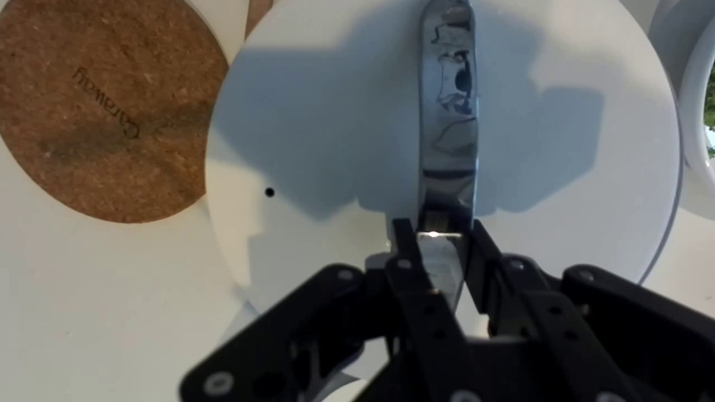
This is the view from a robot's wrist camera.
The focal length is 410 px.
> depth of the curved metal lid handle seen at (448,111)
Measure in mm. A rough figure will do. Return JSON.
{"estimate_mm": 152}
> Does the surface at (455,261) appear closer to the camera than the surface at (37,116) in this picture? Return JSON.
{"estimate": true}
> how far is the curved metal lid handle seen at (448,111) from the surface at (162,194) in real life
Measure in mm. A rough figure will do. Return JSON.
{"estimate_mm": 242}
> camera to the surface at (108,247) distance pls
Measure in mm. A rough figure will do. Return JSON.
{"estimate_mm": 328}
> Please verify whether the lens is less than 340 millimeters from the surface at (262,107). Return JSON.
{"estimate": true}
